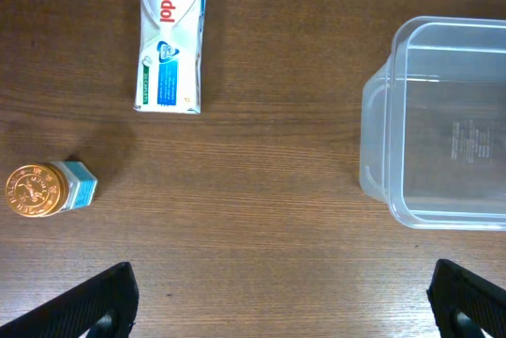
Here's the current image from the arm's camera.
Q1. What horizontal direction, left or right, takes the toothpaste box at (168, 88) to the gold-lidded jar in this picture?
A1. left

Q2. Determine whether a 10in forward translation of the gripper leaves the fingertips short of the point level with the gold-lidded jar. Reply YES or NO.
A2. NO

